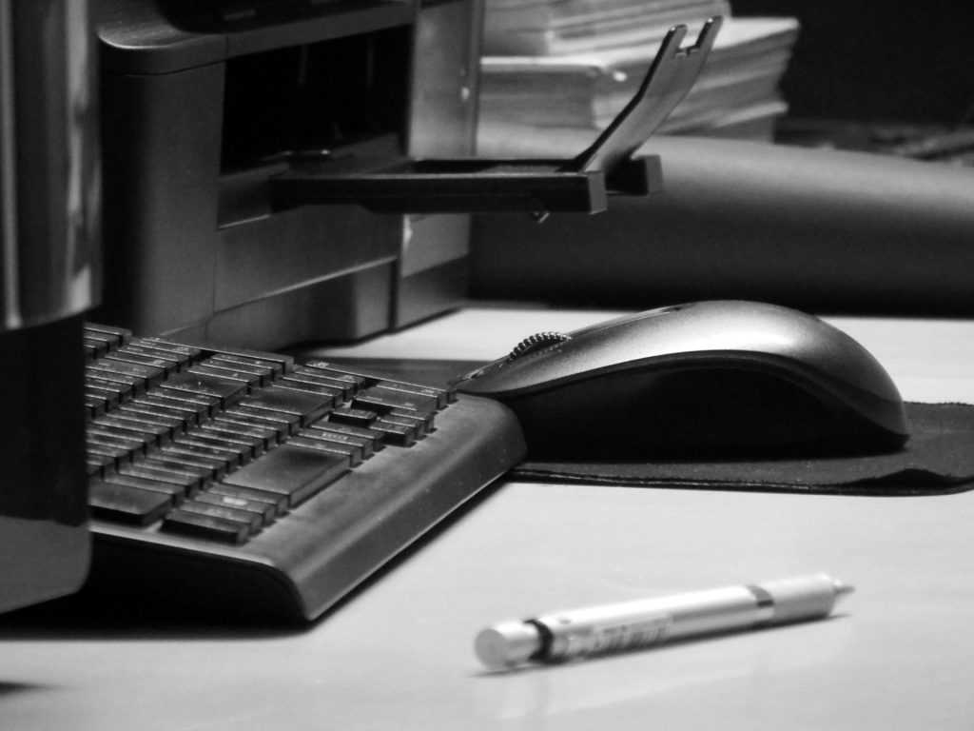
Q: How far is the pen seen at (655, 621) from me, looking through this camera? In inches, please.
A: about 22 in
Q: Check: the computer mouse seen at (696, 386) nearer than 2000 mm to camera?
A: yep
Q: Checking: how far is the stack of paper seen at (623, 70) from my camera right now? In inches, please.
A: about 44 in
